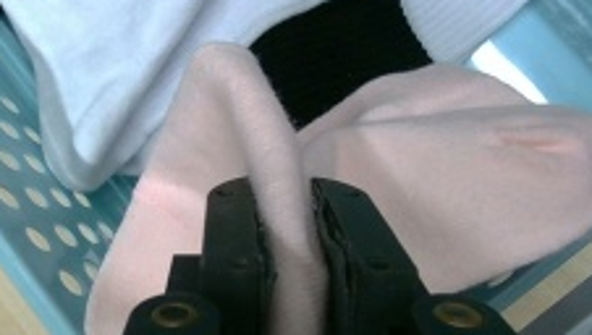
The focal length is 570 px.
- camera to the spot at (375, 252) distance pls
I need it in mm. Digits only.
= 80
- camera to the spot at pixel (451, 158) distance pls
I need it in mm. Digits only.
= 140
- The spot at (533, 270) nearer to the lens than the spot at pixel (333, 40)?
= Yes
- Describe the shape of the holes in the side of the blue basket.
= The holes are small and oval.
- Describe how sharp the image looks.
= Slightly soft and low-resolution.
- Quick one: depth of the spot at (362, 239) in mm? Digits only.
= 84
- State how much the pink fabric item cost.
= I can't tell the price of the pink fabric item from the photo.
